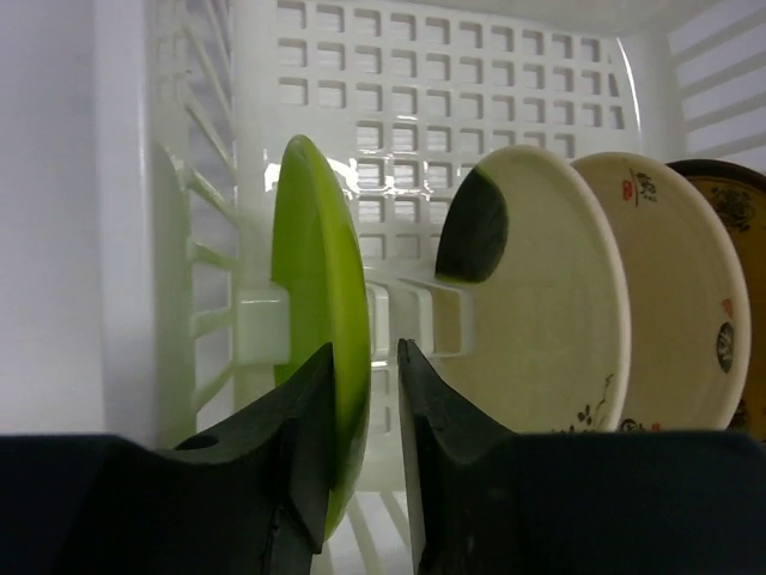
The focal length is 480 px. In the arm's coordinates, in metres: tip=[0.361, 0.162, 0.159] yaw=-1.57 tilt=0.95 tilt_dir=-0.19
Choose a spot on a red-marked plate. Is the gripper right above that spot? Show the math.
Red-marked plate: pixel (670, 298)
Where the gripper would land: (368, 352)
Gap right in the image ≈ 0.130 m
Gap up in the image ≈ 0.017 m
Image right, in the arm's axes = (cos(yaw), sin(yaw)) = (cos(-1.57), sin(-1.57)) = (0.001, -1.000)
Image up, in the arm's axes = (-sin(yaw), cos(yaw)) = (1.000, 0.001)
Move = gap right × image right + gap up × image up = 0.130 × (0.001, -1.000) + 0.017 × (1.000, 0.001) = (0.017, -0.130) m
Goal = tip + move = (0.361, 0.162) + (0.017, -0.130) = (0.378, 0.032) m
Length of the move = √(0.017² + (-0.130)²) = 0.131 m
Lined up (within 0.02 m)? 0.131 ≥ 0.02, so no
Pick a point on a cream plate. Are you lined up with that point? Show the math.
Cream plate: pixel (539, 336)
Where the gripper would land: (368, 352)
Gap right in the image ≈ 0.084 m
Gap up in the image ≈ 0.002 m
Image right, in the arm's axes = (cos(yaw), sin(yaw)) = (cos(-1.57), sin(-1.57)) = (0.001, -1.000)
Image up, in the arm's axes = (-sin(yaw), cos(yaw)) = (1.000, 0.001)
Move = gap right × image right + gap up × image up = 0.084 × (0.001, -1.000) + 0.002 × (1.000, 0.001) = (0.002, -0.084) m
Goal = tip + move = (0.361, 0.162) + (0.002, -0.084) = (0.363, 0.078) m
Length of the move = √(0.002² + (-0.084)²) = 0.084 m
Lined up (within 0.02 m)? 0.084 ≥ 0.02, so no
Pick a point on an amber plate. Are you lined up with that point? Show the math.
Amber plate: pixel (742, 216)
Where the gripper would land: (368, 352)
Gap right in the image ≈ 0.184 m
Gap up in the image ≈ 0.056 m
Image right, in the arm's axes = (cos(yaw), sin(yaw)) = (cos(-1.57), sin(-1.57)) = (0.001, -1.000)
Image up, in the arm's axes = (-sin(yaw), cos(yaw)) = (1.000, 0.001)
Move = gap right × image right + gap up × image up = 0.184 × (0.001, -1.000) + 0.056 × (1.000, 0.001) = (0.056, -0.184) m
Goal = tip + move = (0.361, 0.162) + (0.056, -0.184) = (0.417, -0.022) m
Length of the move = √(0.056² + (-0.184)²) = 0.192 m
Lined up (within 0.02 m)? 0.192 ≥ 0.02, so no
